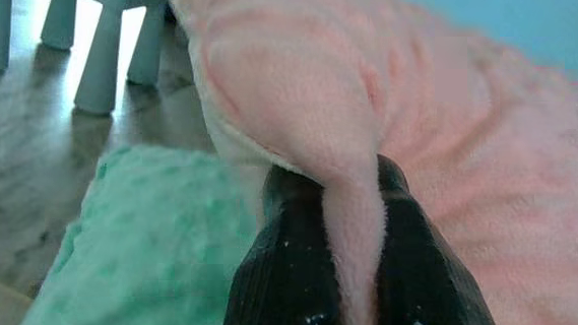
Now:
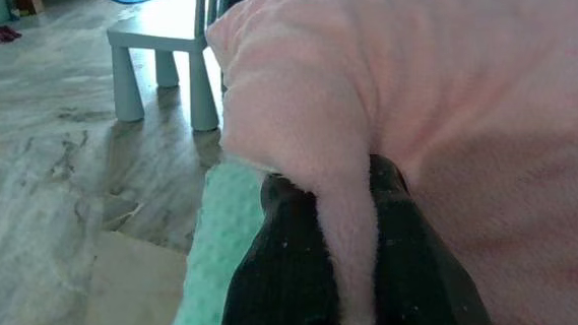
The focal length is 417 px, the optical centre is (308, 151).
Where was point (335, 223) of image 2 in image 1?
moved
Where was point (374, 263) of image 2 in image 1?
on the gripper
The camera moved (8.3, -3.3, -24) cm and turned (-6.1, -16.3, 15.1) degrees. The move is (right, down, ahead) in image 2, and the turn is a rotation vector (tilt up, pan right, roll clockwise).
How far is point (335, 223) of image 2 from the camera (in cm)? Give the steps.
Same point in image 1: it moved, so can't triangulate
Depth by eye ≈ 6.3 cm
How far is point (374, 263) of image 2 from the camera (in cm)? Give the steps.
Same point in image 1: it moves with the camera, so can't triangulate
Depth by eye ≈ 6.2 cm
